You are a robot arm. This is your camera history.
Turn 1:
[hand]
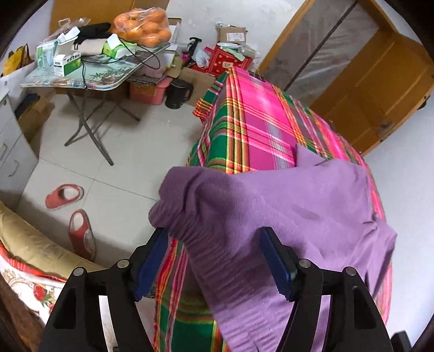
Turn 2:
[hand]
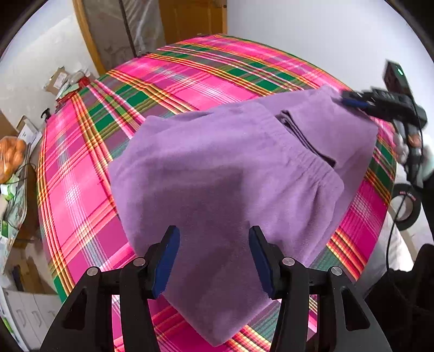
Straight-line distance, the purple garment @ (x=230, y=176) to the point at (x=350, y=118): 25.7 cm.
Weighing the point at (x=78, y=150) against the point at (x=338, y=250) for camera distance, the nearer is the point at (x=338, y=250).
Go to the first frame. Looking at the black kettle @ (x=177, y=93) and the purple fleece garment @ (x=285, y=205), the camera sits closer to the purple fleece garment.
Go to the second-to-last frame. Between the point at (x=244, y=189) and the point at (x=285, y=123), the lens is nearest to the point at (x=244, y=189).
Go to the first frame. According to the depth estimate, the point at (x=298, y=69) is 128.7 cm from the camera.
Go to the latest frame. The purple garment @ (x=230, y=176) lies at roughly 15.1 cm from the camera.
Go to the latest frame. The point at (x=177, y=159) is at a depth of 15.8 cm.
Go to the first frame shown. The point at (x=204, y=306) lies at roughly 10.8 cm from the camera.
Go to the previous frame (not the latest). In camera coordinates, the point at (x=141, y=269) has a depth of 6.7 cm.
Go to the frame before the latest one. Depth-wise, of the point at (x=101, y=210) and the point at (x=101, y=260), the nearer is the point at (x=101, y=260).
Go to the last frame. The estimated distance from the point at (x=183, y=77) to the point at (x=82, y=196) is 28.4 cm.
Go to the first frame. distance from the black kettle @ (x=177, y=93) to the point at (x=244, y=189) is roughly 124.3 cm
